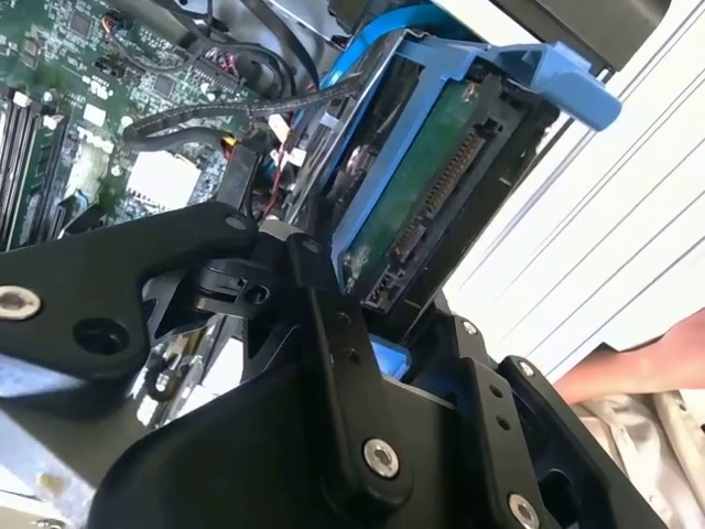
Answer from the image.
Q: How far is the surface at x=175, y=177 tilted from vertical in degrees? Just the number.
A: 86
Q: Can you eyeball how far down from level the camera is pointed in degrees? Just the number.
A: 58
